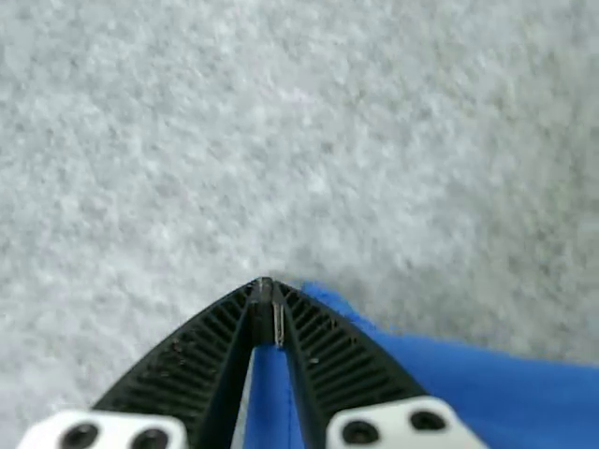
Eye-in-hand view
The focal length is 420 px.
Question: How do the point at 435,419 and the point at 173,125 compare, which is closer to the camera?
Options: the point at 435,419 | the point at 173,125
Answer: the point at 435,419

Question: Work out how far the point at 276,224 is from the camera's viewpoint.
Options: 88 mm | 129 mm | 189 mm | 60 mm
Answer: 129 mm

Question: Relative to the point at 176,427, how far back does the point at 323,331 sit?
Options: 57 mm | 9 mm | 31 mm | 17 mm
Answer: 31 mm

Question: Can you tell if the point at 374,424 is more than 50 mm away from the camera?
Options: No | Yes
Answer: Yes

